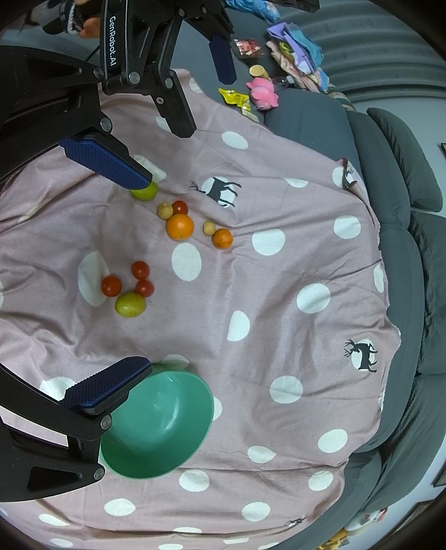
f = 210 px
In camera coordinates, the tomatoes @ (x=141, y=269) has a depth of 28.7 cm.
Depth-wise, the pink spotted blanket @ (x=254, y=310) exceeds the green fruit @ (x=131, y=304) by 19.1 cm.
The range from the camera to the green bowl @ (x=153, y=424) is 30.0 cm.
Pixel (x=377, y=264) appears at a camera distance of 37.6 cm.
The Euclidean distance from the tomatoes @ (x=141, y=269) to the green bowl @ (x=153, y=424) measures 27.7 cm.
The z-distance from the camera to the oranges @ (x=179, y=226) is 32.6 cm.
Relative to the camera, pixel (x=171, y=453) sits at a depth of 26.6 cm.
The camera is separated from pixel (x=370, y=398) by 29.9 cm.
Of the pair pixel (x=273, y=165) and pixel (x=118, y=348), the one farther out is pixel (x=273, y=165).
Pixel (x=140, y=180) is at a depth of 9.5 cm.
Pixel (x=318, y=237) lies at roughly 42.3 cm from the camera.
